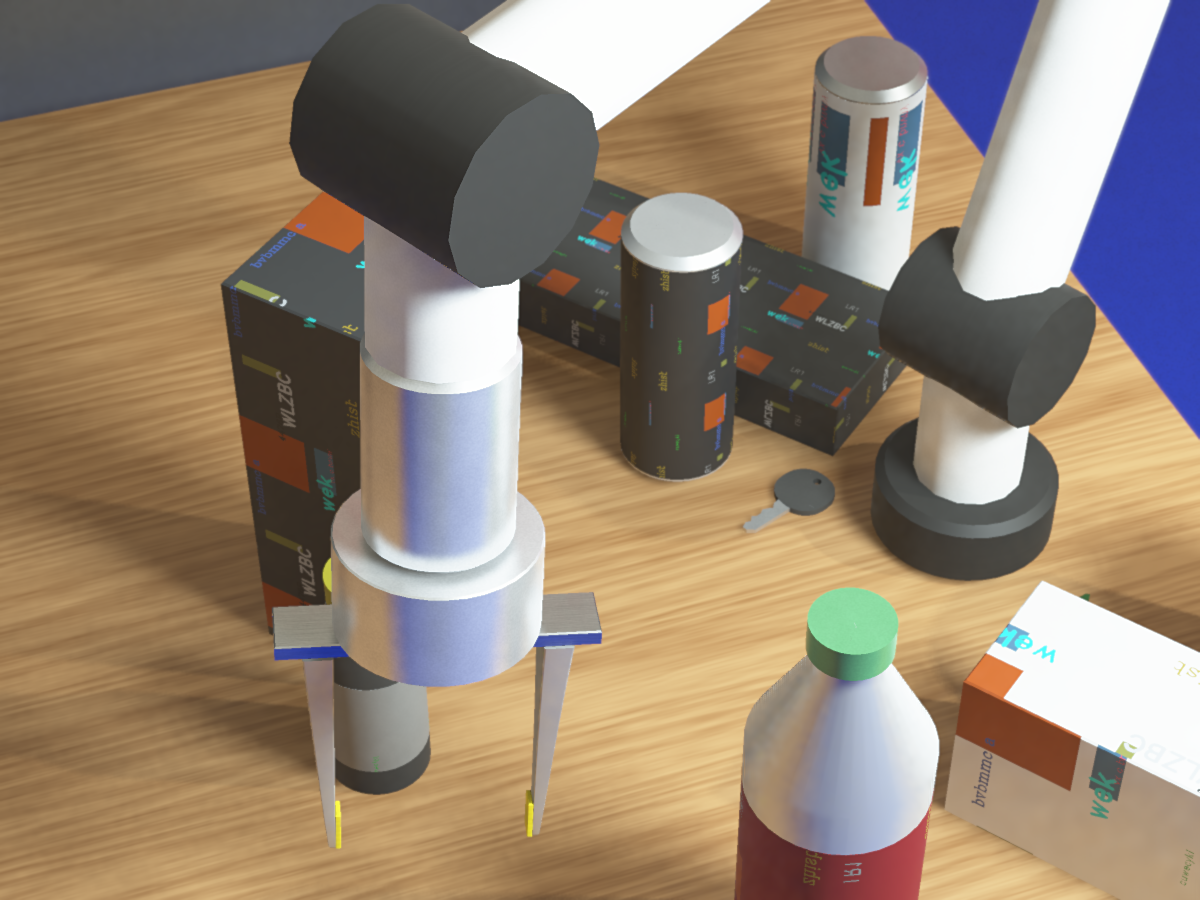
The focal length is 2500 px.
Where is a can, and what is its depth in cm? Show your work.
Location: (679, 335)
Endpoints: (620, 336), (737, 338)
Size in pixels = √((737 − 620)² + (338 − 336)²) = 117 px
Actual size ≈ 5.2 cm
Depth = focal length × actual size ÷ size in pixels = 2500 × 5.2 ÷ 117 = 111.1 cm
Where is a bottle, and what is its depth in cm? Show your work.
Location: (837, 766)
Endpoints: (744, 740), (938, 751)
Size in pixels = √((938 − 744)² + (751 − 740)²) = 194 px
Actual size ≈ 6.7 cm
Depth = focal length × actual size ÷ size in pixels = 2500 × 6.7 ÷ 194 = 86.3 cm
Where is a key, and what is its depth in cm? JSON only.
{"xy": [795, 497], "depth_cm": 115.1}
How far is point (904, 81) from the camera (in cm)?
116.4
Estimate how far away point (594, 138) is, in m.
0.743
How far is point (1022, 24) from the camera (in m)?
2.823
